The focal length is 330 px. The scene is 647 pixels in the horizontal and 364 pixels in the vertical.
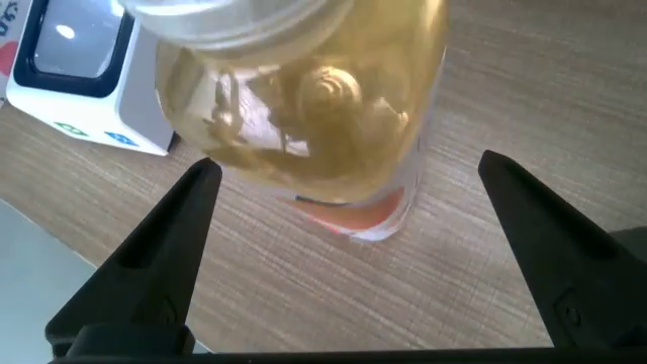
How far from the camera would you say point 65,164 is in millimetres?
247

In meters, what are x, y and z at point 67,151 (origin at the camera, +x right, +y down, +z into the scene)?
(-0.195, -0.023, 0.252)

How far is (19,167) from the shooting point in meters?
0.257

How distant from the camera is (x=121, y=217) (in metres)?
0.221

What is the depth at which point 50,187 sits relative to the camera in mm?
243

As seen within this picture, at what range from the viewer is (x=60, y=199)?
0.779ft

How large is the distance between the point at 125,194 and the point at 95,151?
50 mm

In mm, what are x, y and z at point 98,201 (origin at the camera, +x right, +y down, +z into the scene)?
(-155, 14, 229)

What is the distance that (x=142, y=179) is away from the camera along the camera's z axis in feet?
0.746

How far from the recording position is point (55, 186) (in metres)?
0.243

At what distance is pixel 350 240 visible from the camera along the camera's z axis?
0.192m

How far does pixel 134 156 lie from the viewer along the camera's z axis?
236 mm

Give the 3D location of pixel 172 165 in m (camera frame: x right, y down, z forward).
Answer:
(-0.103, -0.011, 0.227)
